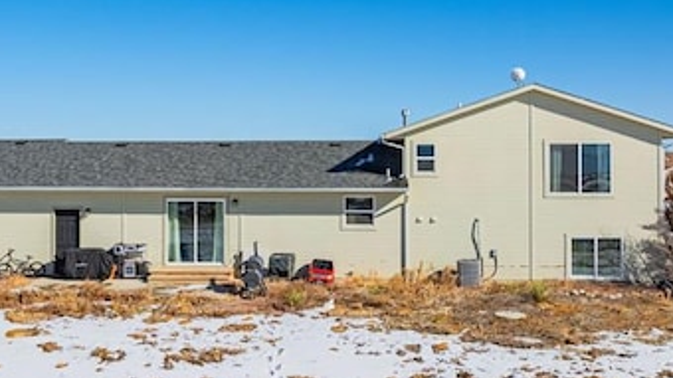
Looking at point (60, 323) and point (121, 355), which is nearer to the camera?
point (121, 355)

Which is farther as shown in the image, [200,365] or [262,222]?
[262,222]

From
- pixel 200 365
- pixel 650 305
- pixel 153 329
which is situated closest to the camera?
pixel 200 365

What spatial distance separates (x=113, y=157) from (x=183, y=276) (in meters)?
4.59

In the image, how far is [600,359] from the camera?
37.9 ft

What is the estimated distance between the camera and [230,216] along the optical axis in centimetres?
1833

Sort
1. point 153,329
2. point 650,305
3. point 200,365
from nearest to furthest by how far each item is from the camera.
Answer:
point 200,365, point 153,329, point 650,305

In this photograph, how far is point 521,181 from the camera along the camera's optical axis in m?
18.4

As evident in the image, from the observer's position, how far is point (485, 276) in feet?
60.4

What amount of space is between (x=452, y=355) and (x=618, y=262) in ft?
29.5

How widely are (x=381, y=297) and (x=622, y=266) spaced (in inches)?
280

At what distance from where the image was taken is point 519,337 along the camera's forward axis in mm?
12807

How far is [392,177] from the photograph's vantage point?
1872cm

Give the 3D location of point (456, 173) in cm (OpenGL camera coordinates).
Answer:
(316, 44, -1837)

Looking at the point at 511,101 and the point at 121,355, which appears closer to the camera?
the point at 121,355

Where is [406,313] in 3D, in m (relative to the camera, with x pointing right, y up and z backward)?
(1.44, -2.61, -14.42)

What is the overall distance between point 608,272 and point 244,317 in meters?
10.3

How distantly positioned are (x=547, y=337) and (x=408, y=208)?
6189 millimetres

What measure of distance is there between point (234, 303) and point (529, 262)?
26.9 ft

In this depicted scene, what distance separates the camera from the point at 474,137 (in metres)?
18.3

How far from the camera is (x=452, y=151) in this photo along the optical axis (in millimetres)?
18348

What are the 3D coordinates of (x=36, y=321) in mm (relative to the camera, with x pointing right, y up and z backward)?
(-5966, -2643, -12926)

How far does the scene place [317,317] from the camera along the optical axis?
1399 centimetres
